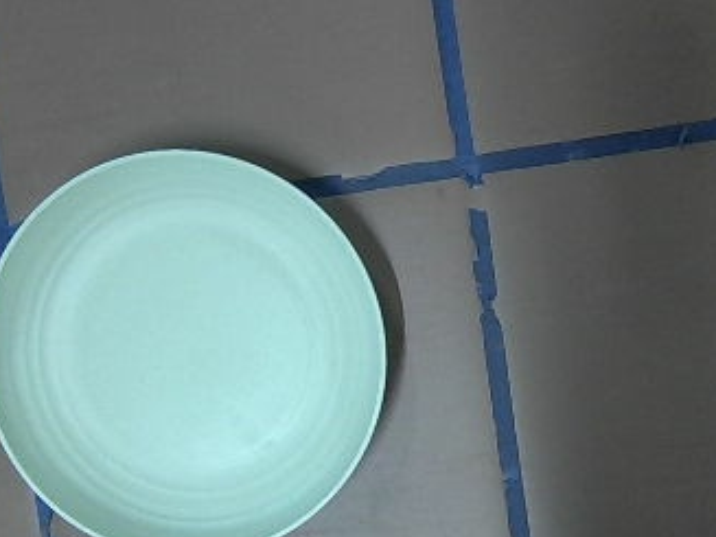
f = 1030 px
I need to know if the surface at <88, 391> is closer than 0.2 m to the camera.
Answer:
No.
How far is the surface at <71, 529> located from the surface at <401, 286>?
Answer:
Roughly 0.216 m.
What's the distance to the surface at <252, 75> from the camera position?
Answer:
Roughly 0.514 m.
